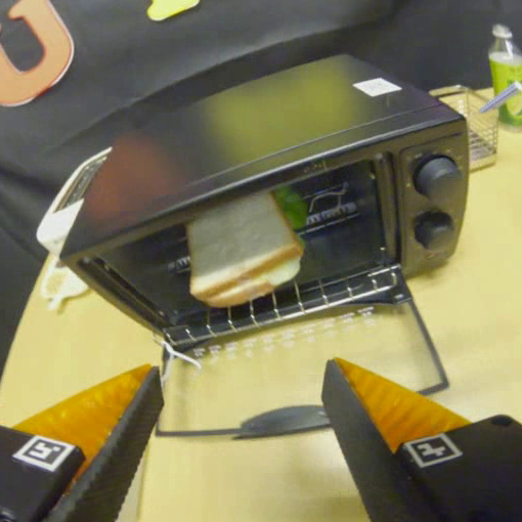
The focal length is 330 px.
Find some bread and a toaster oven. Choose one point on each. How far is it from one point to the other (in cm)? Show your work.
Bread: pixel (242, 248), depth ≈ 28.0 cm
Toaster oven: pixel (286, 183), depth ≈ 20.1 cm
Difference in the image plane ≈ 5.5 cm
Depth difference = 28.0 - 20.1 = 7.9 cm
Total distance = √(difference in the image plane² + depth difference²) = √(5.5² + 7.9²) = 9.6 cm
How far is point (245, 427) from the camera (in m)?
0.251
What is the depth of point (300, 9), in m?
0.507
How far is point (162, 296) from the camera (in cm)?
32.1
